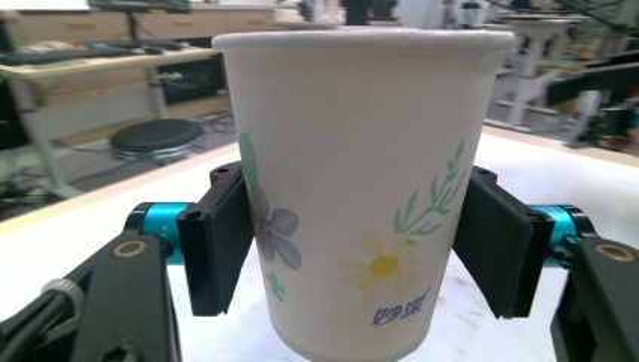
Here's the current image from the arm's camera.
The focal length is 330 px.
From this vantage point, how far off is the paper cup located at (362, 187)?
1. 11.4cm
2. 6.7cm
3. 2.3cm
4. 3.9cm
2
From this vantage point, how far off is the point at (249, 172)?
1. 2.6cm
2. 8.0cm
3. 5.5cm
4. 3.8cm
2
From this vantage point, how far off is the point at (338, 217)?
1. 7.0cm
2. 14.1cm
1
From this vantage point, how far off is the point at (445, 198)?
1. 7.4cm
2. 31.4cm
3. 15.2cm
1
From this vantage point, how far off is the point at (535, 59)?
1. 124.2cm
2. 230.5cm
2
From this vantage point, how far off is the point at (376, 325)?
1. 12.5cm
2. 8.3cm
2
